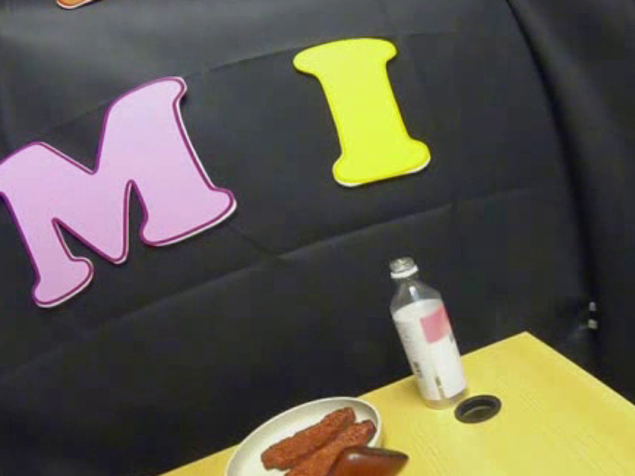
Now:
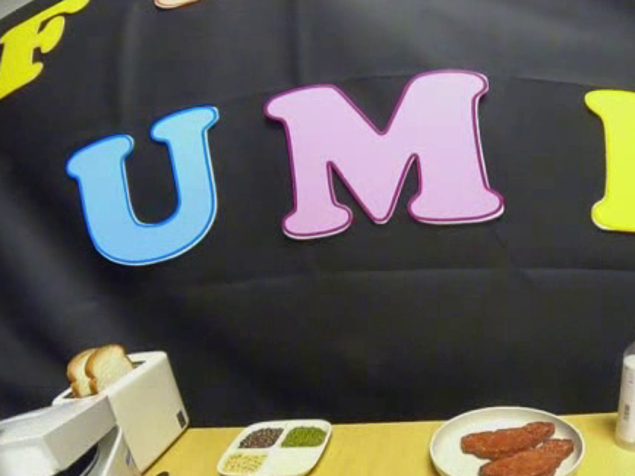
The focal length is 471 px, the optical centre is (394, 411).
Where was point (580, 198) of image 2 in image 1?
[317, 164]
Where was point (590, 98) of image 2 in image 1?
[299, 61]
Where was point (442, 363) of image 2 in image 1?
[234, 380]
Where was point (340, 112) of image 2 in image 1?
[50, 165]
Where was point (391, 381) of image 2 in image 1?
[193, 414]
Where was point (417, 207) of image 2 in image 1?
[149, 232]
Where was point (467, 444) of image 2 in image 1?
[267, 459]
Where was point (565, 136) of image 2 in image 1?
[282, 108]
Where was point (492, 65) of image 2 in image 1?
[190, 64]
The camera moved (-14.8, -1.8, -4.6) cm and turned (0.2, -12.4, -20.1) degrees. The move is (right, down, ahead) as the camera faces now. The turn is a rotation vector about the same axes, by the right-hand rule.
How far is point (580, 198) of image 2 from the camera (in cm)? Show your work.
In image 1: (317, 164)
Lens distortion: too large to triangulate
Depth ≈ 66.3 cm
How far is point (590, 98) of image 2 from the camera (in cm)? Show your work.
In image 1: (299, 61)
Lens distortion: too large to triangulate
Depth ≈ 57.7 cm
